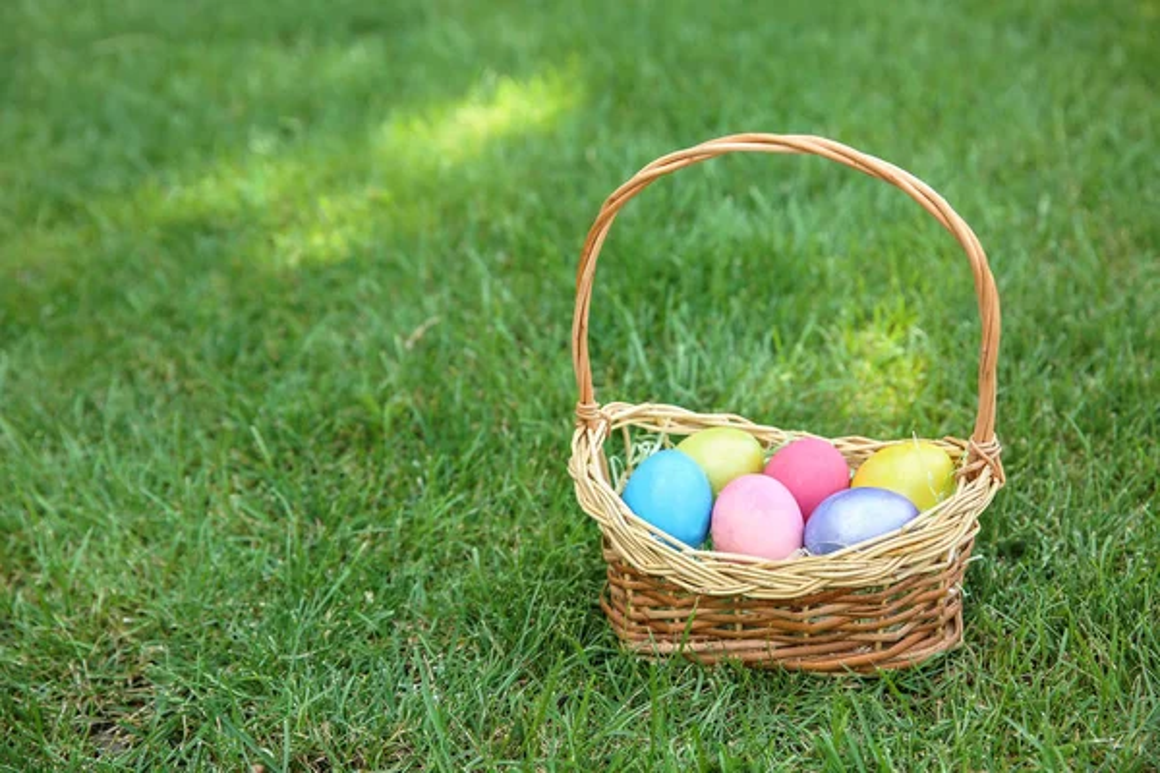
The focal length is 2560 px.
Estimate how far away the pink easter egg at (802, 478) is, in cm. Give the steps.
Edges: (785, 444), (829, 496)
Physical size ~ 3.7 cm
Apparent size = sqrt((829 - 785)**2 + (496 - 444)**2) = 68 px
Distance from the camera = focal length * physical size / apparent size = 2560 * 3.7 / 68 = 139.3 cm
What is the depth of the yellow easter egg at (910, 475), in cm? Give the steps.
Edges: (851, 478), (956, 477)
Physical size ~ 5.5 cm
Apparent size = sqrt((956 - 851)**2 + (478 - 477)**2) = 105 px
Distance from the camera = focal length * physical size / apparent size = 2560 * 5.5 / 105 = 134.1 cm
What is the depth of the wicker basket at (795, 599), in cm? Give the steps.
Edges: (791, 136), (791, 671)
Physical size ~ 27.3 cm
Apparent size = 671 - 136 = 535 px
Distance from the camera = focal length * physical size / apparent size = 2560 * 27.3 / 535 = 130.6 cm
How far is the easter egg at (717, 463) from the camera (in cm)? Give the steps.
Edges: (677, 445), (764, 463)
Physical size ~ 4.8 cm
Apparent size = sqrt((764 - 677)**2 + (463 - 445)**2) = 89 px
Distance from the camera = focal length * physical size / apparent size = 2560 * 4.8 / 89 = 138.1 cm
